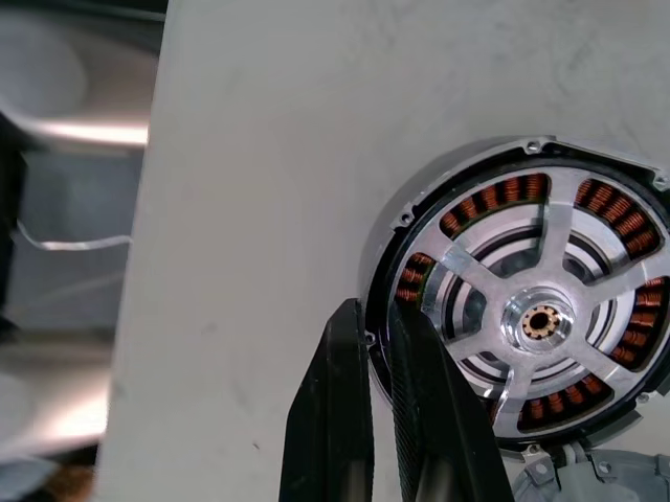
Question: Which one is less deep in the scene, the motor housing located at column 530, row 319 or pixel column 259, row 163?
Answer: Measured from the camera, the closer of the motor housing located at column 530, row 319 and pixel column 259, row 163 is the motor housing located at column 530, row 319.

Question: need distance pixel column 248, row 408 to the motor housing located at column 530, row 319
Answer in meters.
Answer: The actual distance between pixel column 248, row 408 and the motor housing located at column 530, row 319 is close to 0.103 m.

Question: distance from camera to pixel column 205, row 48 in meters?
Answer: The depth at pixel column 205, row 48 is 0.160 m.

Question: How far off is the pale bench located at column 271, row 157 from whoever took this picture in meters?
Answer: Measured from the camera, the pale bench located at column 271, row 157 is 0.157 m away.

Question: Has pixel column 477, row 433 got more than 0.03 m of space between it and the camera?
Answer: Yes

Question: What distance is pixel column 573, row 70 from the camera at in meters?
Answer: Seen from the camera, pixel column 573, row 70 lies at a depth of 0.156 m.

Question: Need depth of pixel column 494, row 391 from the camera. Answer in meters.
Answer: Pixel column 494, row 391 has a depth from the camera of 0.109 m.

